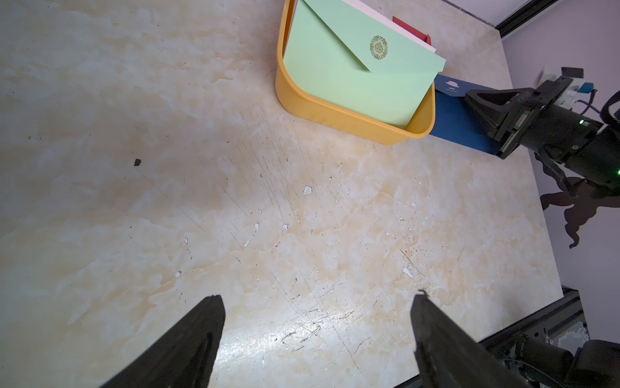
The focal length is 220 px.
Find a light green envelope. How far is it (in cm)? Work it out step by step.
Position in the image: (336, 63)
Opposite edges: (290, 27), (420, 101)
Apparent size = √((420 − 290)² + (101 − 27)²) = 150 px
Physical size ≈ 20.6 cm
Depth = focal length × physical size ÷ apparent size = 220 × 20.6 ÷ 150 = 30.2 cm
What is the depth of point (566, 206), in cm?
58.2
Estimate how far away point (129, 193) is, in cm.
21.6
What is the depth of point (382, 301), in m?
0.32
